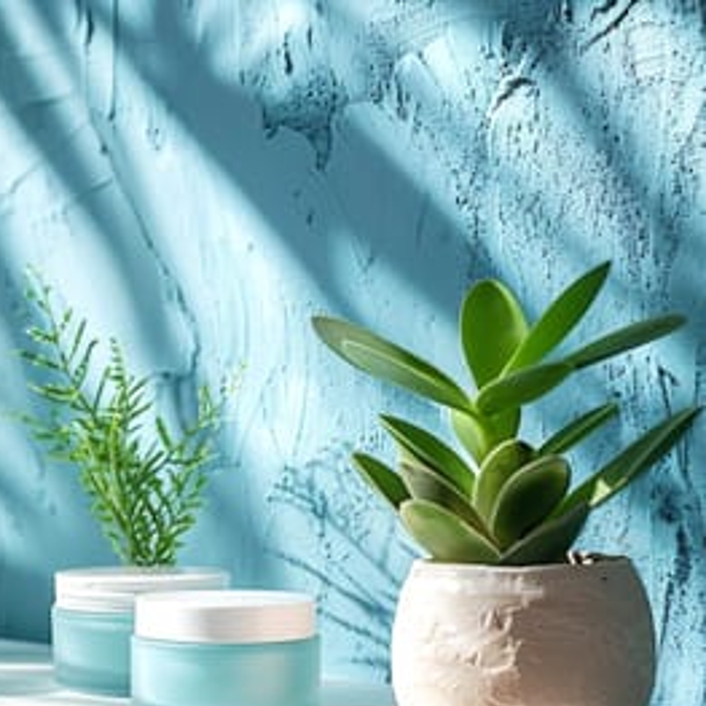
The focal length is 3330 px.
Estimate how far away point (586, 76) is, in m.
1.38
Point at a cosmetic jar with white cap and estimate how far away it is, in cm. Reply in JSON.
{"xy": [108, 618], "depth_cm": 145.5}
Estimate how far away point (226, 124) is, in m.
1.56
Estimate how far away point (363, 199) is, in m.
1.49
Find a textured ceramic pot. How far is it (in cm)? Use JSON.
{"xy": [524, 659], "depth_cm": 126.4}
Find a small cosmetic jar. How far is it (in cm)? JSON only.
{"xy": [226, 664], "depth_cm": 133.5}
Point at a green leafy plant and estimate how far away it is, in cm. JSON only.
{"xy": [487, 428], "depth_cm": 129.4}
